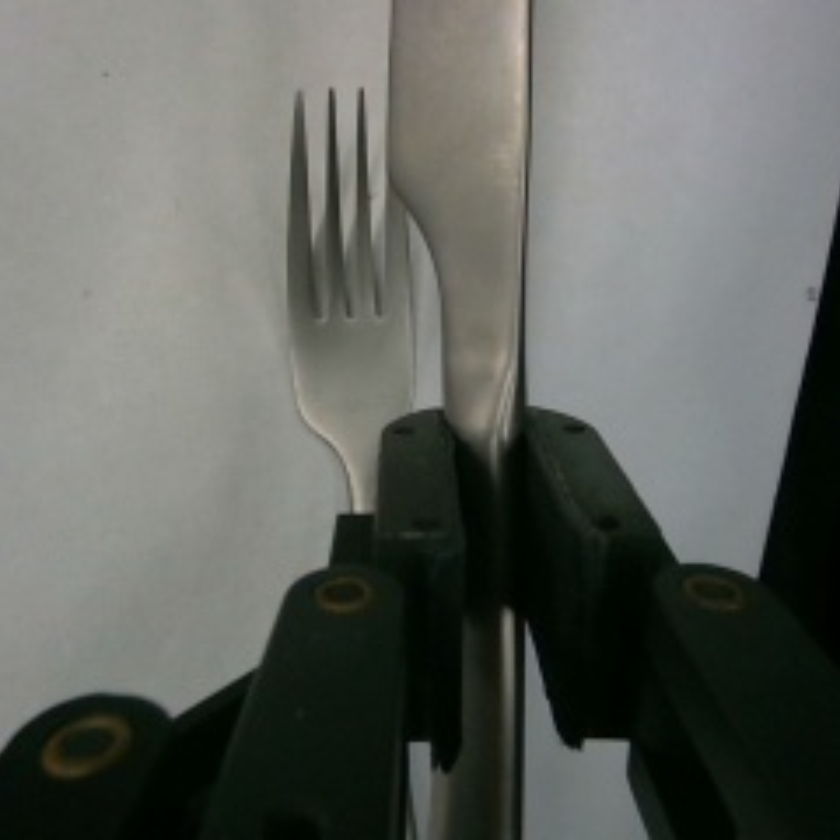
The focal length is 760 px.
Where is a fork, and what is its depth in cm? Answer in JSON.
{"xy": [351, 320], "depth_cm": 15.0}
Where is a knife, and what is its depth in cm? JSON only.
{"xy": [460, 40], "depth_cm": 8.8}
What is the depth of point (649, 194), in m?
0.16
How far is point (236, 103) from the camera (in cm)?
15.3
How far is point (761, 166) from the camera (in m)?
0.17
